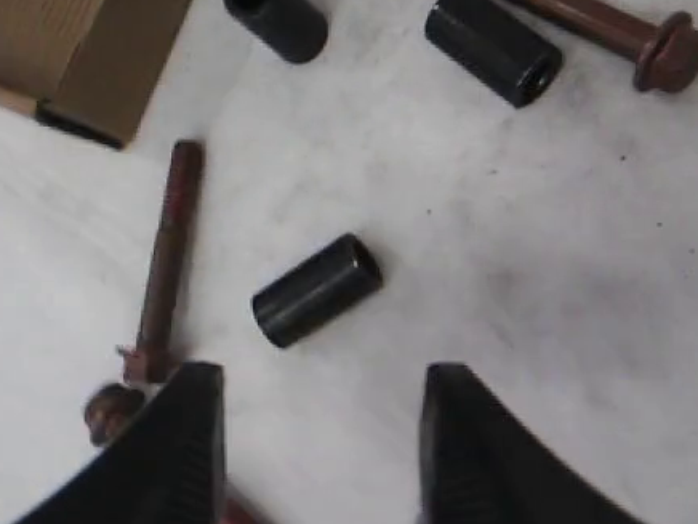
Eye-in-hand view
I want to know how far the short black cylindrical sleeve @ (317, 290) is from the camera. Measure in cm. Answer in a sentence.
The short black cylindrical sleeve @ (317, 290) lies at roughly 21.2 cm from the camera.
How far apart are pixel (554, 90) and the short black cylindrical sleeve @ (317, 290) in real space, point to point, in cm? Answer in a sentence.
distance from pixel (554, 90) to the short black cylindrical sleeve @ (317, 290) is roughly 8.2 cm
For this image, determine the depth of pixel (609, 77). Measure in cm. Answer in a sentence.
Pixel (609, 77) has a depth from the camera of 20.5 cm.
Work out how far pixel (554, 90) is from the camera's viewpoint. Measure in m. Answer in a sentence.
Looking through the camera, pixel (554, 90) is about 0.209 m away.
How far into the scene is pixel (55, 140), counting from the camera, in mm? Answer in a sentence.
Along the camera's viewing axis, pixel (55, 140) is 275 mm out.
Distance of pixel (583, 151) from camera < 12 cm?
no
